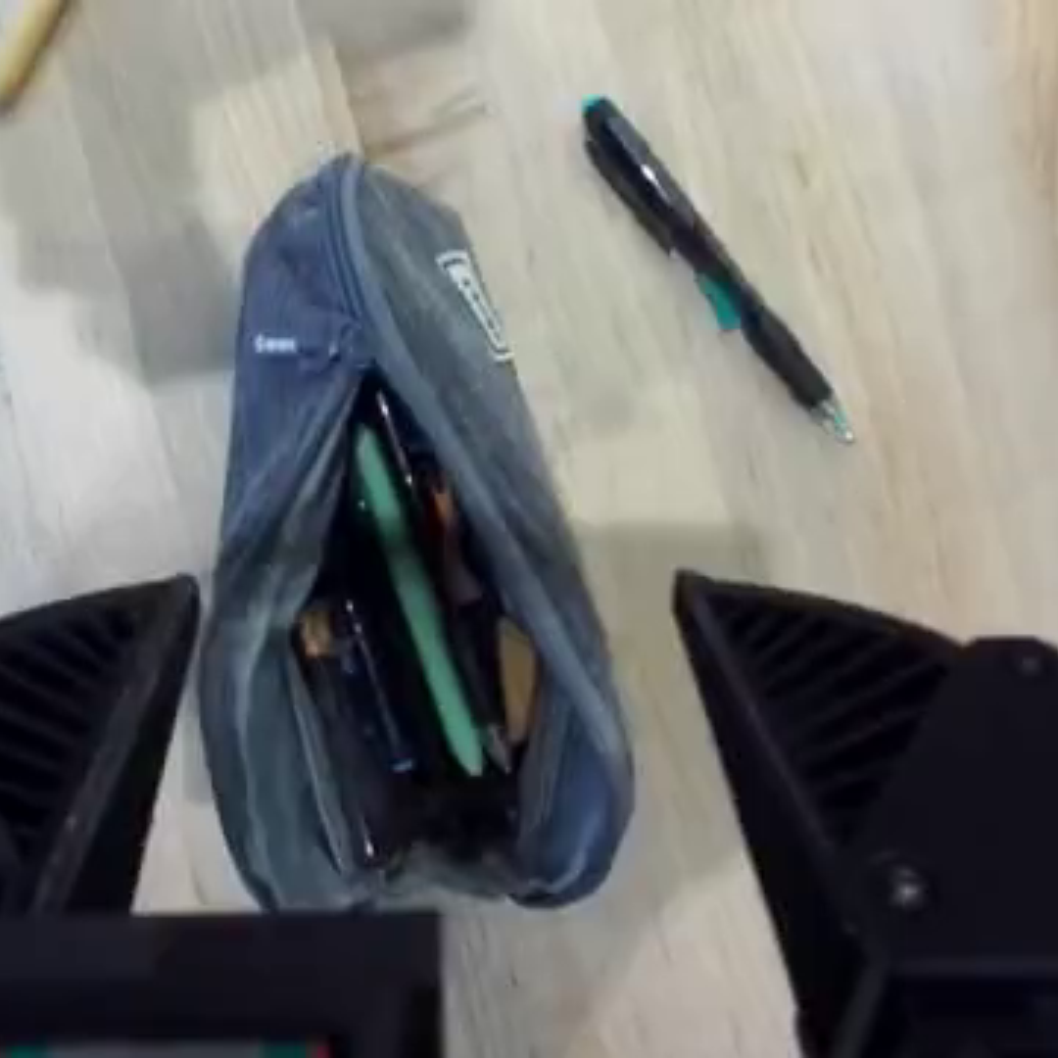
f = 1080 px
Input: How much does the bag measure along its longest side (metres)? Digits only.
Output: 0.217
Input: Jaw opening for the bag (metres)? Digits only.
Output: 0.096
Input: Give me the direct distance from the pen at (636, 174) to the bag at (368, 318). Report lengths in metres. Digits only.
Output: 0.137
